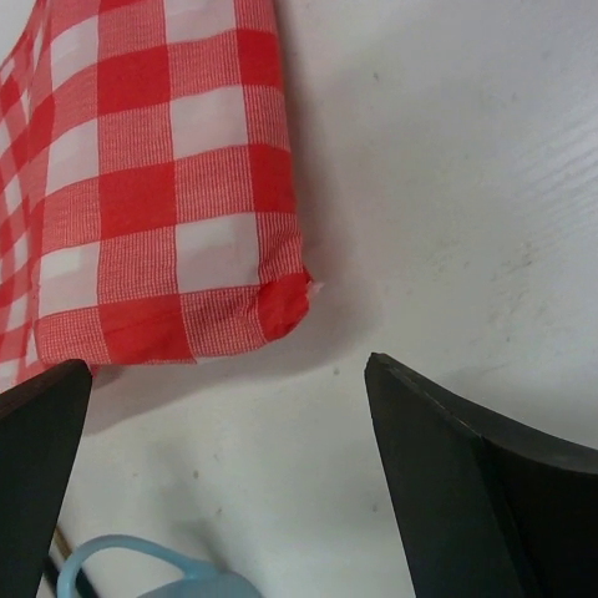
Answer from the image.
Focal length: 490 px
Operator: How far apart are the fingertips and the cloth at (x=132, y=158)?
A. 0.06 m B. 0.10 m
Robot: B
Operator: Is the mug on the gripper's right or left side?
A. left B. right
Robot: A
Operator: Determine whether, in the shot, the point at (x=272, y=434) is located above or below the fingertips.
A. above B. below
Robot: B
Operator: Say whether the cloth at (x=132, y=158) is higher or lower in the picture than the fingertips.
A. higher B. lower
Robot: A
